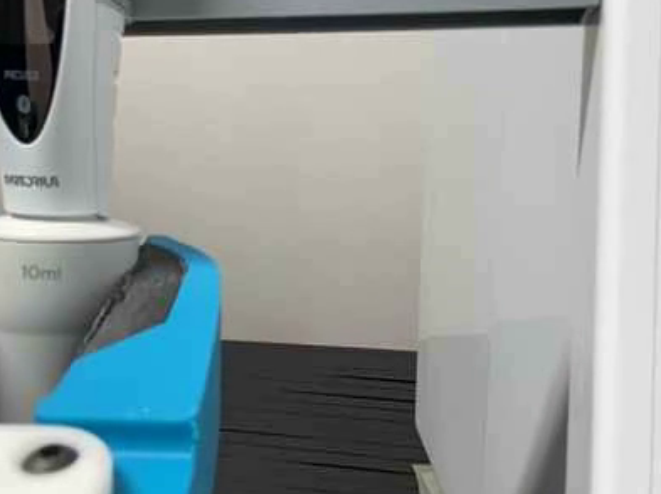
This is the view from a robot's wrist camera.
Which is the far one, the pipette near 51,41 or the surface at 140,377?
the pipette near 51,41
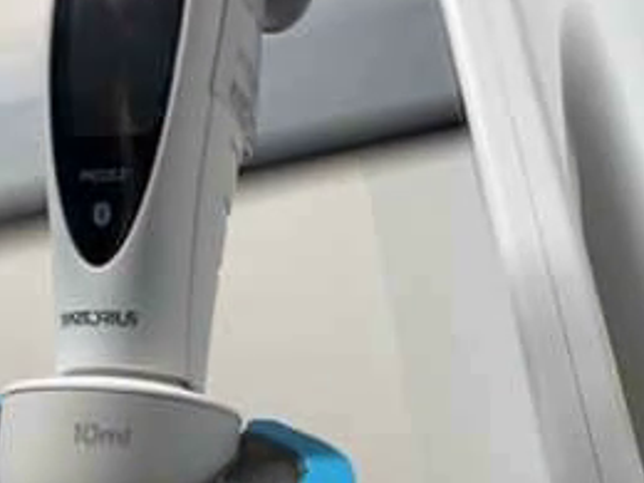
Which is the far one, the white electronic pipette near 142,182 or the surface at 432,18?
the surface at 432,18
